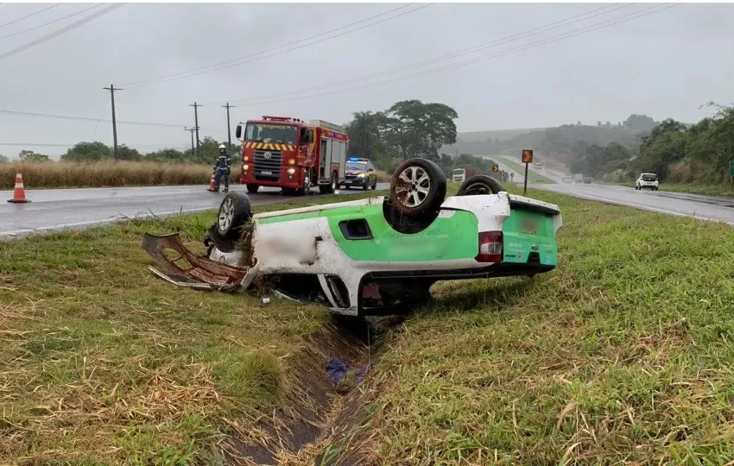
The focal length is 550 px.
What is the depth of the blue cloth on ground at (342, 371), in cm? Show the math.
Edges: (325, 365), (366, 373)
Real span ≈ 34.4 cm
Span in the image = √((366 - 325)² + (373 - 365)²) = 42 px
Distance = focal length · real span / span in the image = 550 · 34.4 / 42 = 450.5 cm
